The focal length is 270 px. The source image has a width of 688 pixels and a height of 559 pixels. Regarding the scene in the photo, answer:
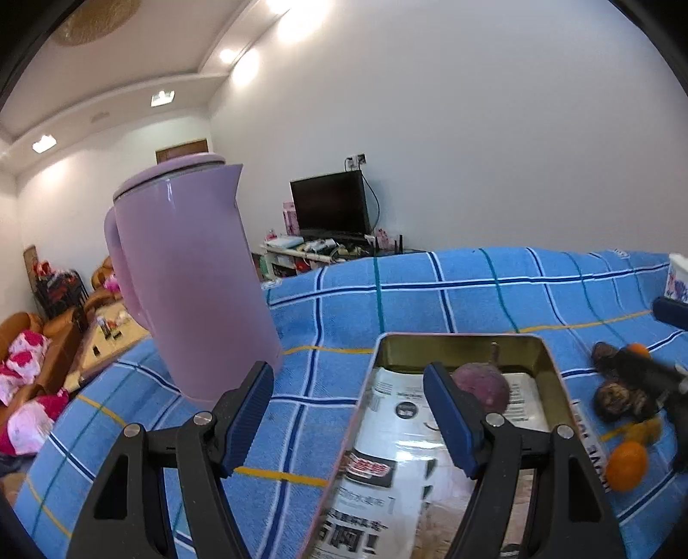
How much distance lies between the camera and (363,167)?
167.4cm

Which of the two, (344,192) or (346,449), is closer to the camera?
(346,449)

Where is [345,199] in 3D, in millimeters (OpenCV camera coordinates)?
(-10, -664, 1736)

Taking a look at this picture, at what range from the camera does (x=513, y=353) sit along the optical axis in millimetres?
199

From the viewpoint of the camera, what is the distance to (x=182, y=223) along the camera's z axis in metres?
0.17

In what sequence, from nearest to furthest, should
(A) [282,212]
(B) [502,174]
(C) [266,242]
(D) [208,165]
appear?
(D) [208,165] < (B) [502,174] < (C) [266,242] < (A) [282,212]

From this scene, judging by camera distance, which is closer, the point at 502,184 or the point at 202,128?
the point at 502,184

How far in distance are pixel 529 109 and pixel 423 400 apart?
4.578 ft

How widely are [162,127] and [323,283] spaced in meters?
4.54

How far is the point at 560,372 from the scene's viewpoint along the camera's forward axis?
0.612 ft

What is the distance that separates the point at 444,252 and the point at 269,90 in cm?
274.9

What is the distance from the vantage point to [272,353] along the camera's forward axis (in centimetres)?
26.7

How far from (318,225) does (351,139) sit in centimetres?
73.1

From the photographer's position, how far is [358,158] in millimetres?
1651

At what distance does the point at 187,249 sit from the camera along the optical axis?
17.8 centimetres

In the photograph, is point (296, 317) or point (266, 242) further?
point (266, 242)

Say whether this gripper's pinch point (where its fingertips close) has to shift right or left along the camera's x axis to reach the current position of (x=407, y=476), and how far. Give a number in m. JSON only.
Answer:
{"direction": "right", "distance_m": 0.041}

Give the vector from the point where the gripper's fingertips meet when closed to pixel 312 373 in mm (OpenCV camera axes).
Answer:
(-35, 43, 128)

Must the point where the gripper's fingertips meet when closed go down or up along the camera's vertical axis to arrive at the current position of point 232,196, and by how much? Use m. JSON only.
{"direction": "up", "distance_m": 0.122}

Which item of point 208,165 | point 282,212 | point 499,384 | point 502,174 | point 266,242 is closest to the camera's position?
point 499,384

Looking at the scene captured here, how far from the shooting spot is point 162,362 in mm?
268

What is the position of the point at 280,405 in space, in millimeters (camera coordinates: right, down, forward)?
(-60, 98, 218)

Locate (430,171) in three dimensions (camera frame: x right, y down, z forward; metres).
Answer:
(0.483, -0.722, 1.353)

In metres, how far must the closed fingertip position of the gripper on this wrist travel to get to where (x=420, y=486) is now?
0.10

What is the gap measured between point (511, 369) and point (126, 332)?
5.619 feet

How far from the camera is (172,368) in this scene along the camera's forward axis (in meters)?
0.21

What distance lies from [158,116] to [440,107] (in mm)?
4165
